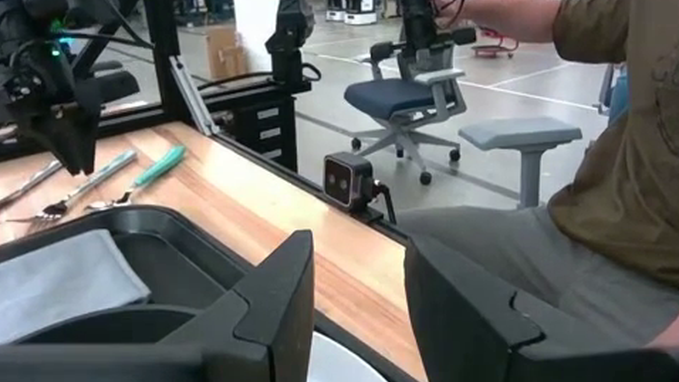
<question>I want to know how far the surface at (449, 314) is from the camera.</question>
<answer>8.0 cm</answer>
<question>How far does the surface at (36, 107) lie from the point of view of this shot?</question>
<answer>44.9 cm</answer>
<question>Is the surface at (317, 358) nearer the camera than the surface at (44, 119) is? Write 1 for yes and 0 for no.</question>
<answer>1</answer>
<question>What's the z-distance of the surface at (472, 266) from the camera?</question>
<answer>8.7 cm</answer>
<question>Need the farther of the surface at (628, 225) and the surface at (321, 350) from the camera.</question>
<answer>the surface at (628, 225)</answer>
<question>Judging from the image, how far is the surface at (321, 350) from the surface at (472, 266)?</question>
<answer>20.7 cm</answer>
